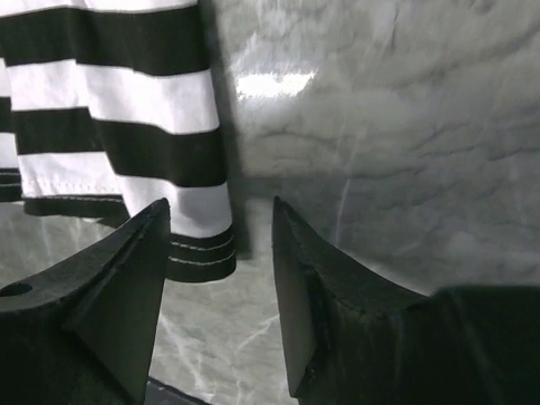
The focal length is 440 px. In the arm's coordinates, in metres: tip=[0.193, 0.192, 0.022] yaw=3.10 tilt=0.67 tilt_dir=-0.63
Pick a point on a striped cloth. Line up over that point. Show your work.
Striped cloth: at (46, 3)
Spot straight below the gripper: (230, 202)
Gap right in the image: about -0.077 m
Gap up in the image: about 0.060 m
Image right, in the arm's axes = (cos(yaw), sin(yaw)) = (cos(3.10), sin(3.10)) = (-0.999, 0.042)
Image up, in the arm's axes = (-sin(yaw), cos(yaw)) = (-0.042, -0.999)
Move = gap right * image right + gap up * image up = -0.077 * (-0.999, 0.042) + 0.060 * (-0.042, -0.999) = (0.074, -0.063) m
Goal = tip + move = (0.193, 0.192) + (0.074, -0.063) = (0.267, 0.129) m
Length of the move = sqrt(0.074^2 + (-0.063)^2) = 0.097 m
Lined up to begin with (within 0.02 m)? 0.097 >= 0.02, so no
